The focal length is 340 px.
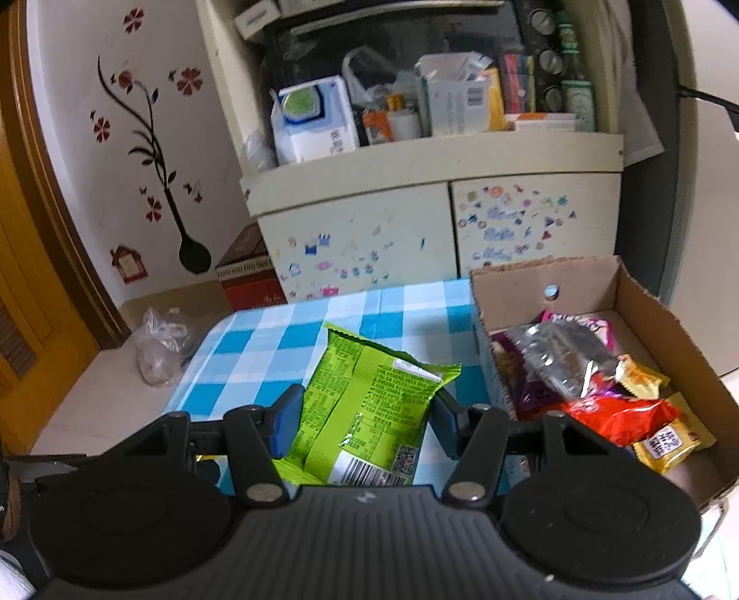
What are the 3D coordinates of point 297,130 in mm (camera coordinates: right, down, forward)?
(-90, -237, 402)

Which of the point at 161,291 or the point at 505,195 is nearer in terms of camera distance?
the point at 505,195

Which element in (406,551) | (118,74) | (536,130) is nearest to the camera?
(406,551)

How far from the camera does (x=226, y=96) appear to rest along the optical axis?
1.183 feet

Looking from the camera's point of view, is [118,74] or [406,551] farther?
[118,74]

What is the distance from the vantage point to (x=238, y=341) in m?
0.473

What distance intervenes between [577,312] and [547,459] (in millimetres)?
343

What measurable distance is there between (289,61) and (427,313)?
1.346 ft

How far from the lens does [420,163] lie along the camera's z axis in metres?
0.392

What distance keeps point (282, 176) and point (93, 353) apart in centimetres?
125.5

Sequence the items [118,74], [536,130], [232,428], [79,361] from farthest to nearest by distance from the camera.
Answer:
[79,361]
[118,74]
[536,130]
[232,428]

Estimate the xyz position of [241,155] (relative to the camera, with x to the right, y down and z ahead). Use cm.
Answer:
(-16.7, -20.9, 40.8)

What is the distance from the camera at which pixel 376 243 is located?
0.458 m

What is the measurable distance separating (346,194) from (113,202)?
39.97 inches

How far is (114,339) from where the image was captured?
1090 mm

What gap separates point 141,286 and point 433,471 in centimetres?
127.8

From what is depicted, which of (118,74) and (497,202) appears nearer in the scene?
(497,202)

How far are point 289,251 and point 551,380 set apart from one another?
38.4 centimetres

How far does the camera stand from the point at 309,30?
0.346 metres

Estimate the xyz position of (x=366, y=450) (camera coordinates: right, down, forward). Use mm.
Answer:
(0, 52, 121)

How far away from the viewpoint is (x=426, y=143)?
1.238 ft

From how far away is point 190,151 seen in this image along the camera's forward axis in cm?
83.3

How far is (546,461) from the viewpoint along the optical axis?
0.064 meters
